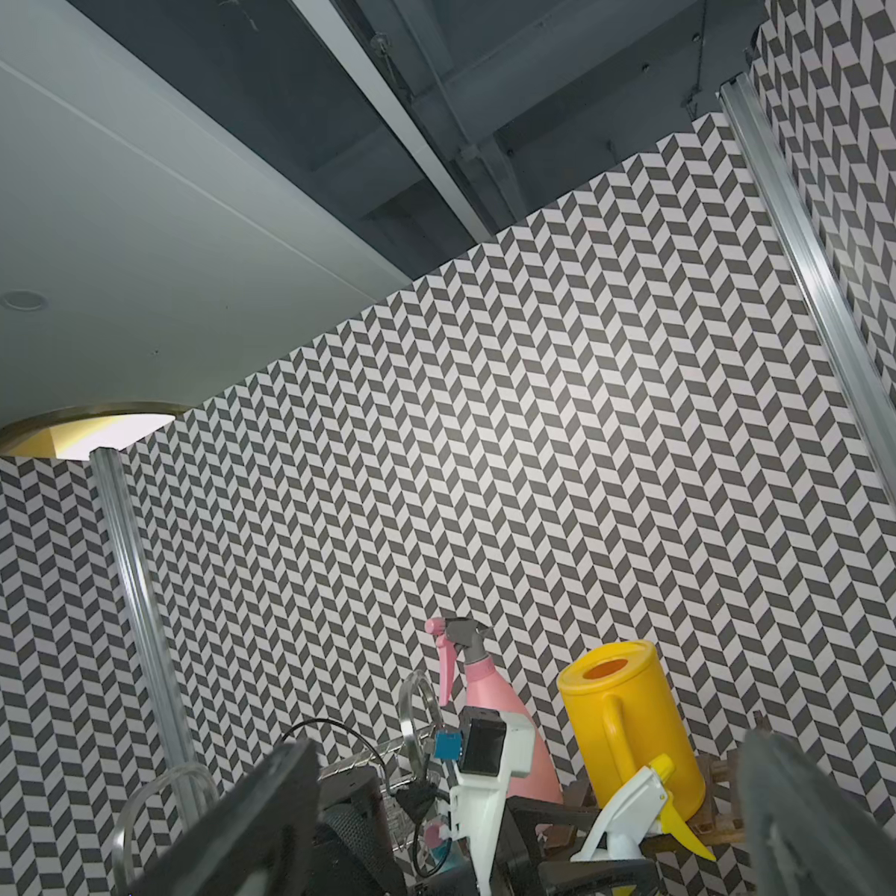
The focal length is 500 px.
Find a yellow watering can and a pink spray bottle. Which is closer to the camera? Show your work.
Yellow watering can: at (630, 729), depth ≈ 40.5 cm
Pink spray bottle: at (485, 676), depth ≈ 49.9 cm
Compare the depths: 40.5 < 49.9
Answer: yellow watering can
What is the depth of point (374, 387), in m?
0.785
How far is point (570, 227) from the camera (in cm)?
68.6
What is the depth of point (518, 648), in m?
0.717
